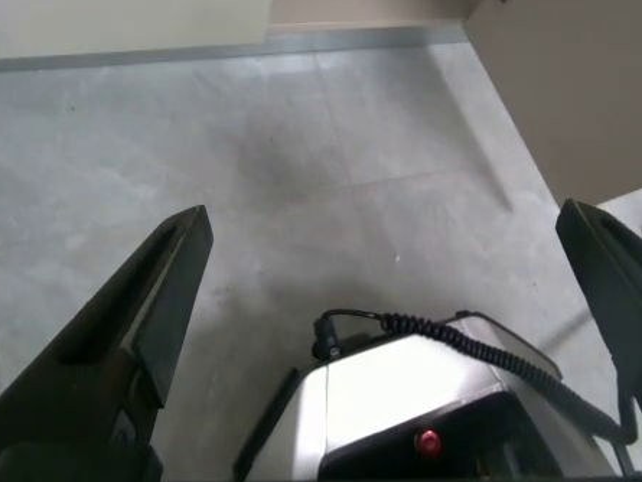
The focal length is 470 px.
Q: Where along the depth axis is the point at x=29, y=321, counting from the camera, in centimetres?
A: It's 65.0 centimetres away.
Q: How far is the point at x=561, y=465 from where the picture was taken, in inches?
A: 20.9 inches or so.
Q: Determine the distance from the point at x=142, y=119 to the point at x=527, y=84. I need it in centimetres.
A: About 60.8 centimetres apart.
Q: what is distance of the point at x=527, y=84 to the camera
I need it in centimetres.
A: The depth is 72.9 centimetres.
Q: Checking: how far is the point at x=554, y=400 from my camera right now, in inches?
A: It's about 21.9 inches away.
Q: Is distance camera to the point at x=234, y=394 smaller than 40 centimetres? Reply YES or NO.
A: NO.
